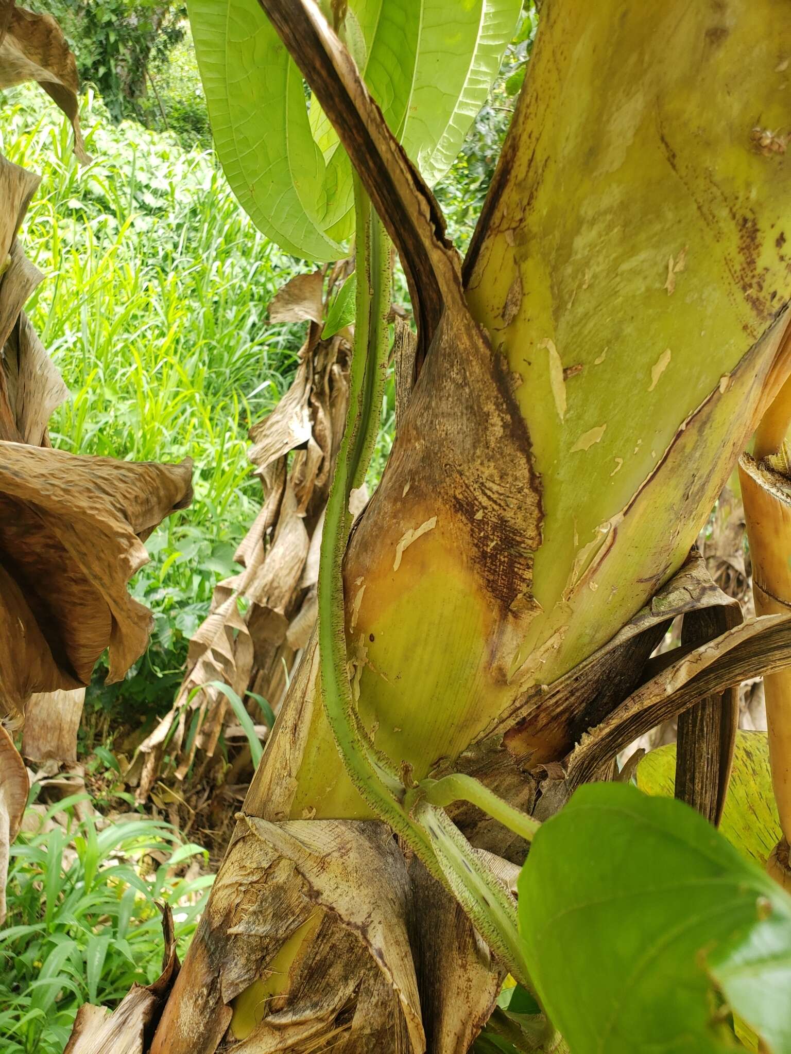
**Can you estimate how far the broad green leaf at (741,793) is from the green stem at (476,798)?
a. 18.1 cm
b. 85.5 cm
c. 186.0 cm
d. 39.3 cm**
d.

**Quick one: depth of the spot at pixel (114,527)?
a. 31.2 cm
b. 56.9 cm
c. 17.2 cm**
b.

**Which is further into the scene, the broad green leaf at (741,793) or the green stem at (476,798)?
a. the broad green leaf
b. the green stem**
a.

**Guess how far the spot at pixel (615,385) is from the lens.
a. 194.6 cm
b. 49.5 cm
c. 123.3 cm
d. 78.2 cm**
b.

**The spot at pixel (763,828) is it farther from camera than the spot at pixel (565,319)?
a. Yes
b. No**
a.

